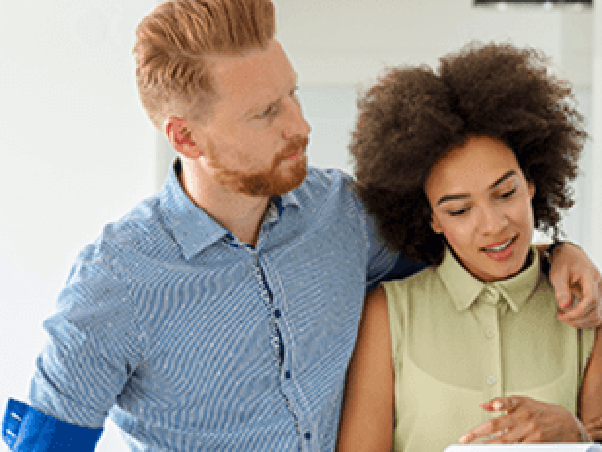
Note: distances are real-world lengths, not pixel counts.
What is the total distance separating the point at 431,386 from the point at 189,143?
49 cm

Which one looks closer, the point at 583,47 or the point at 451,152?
the point at 451,152

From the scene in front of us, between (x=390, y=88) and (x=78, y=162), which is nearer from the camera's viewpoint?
(x=390, y=88)

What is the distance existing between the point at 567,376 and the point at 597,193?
6.85ft

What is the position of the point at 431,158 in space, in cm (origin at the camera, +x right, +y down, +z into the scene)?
(18, -9, 153)

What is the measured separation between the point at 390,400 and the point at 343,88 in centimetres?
227

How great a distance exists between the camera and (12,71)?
3.91 meters

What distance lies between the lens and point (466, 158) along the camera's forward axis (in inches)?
59.8

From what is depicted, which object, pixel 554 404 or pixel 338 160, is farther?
pixel 338 160

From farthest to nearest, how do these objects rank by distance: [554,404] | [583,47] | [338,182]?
[583,47], [338,182], [554,404]

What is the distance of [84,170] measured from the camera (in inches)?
154

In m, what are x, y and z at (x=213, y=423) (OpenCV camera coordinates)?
(-0.13, 0.28, 1.61)

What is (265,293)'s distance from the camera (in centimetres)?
161

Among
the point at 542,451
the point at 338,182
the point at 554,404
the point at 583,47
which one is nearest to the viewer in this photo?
the point at 542,451

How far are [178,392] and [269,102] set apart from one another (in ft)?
1.43

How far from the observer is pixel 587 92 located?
3.64 meters

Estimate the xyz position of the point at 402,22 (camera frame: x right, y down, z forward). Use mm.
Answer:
(346, -694, 3837)

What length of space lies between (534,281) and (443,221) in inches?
6.2

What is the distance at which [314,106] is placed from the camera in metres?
3.73

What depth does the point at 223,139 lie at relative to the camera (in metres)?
1.58

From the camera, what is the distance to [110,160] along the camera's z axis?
12.8 ft

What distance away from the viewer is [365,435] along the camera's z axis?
60.6 inches
